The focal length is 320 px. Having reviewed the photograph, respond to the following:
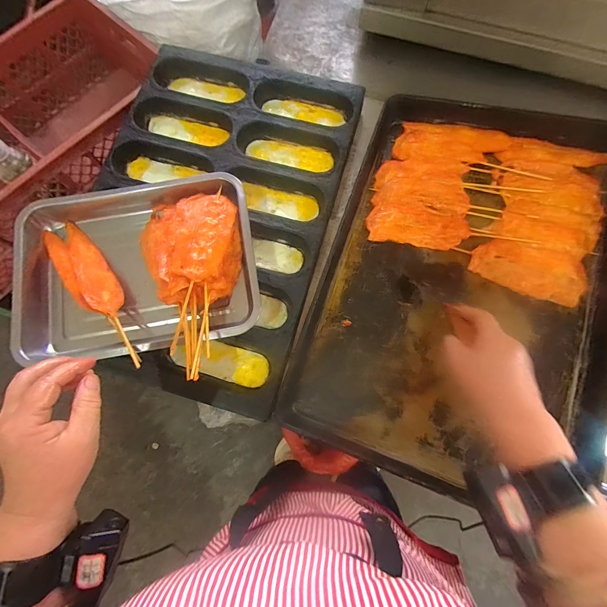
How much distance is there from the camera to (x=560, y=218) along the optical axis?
19.59 inches

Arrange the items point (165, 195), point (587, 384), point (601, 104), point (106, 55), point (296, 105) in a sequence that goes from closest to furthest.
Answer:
1. point (587, 384)
2. point (165, 195)
3. point (296, 105)
4. point (601, 104)
5. point (106, 55)

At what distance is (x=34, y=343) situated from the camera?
1.484 feet

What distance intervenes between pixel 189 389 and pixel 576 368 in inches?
21.76

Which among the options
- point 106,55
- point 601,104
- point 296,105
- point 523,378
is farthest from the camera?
point 106,55

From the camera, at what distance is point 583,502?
255mm

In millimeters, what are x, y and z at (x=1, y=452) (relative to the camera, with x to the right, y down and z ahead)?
(-233, 116, 245)

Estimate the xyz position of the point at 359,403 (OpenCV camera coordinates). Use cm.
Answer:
(8.5, 15.1, 47.9)

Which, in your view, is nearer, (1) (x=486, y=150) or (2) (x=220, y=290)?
(2) (x=220, y=290)

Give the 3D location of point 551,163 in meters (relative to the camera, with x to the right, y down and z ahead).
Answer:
(0.415, -0.235, 0.530)

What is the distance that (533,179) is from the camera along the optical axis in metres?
0.530

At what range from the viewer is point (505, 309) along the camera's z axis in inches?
19.16

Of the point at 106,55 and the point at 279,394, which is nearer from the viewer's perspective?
the point at 279,394

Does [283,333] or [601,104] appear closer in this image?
[283,333]

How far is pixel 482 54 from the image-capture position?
73.2 cm

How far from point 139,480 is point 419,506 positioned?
3.245 feet

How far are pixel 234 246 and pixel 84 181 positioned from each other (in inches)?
18.59

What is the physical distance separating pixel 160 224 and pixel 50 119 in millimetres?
690

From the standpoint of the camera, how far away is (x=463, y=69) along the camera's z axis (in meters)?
0.767

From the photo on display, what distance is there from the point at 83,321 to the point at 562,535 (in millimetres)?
609

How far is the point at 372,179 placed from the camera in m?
0.579

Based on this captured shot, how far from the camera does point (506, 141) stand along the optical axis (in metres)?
0.552

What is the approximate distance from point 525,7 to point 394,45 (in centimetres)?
25.5
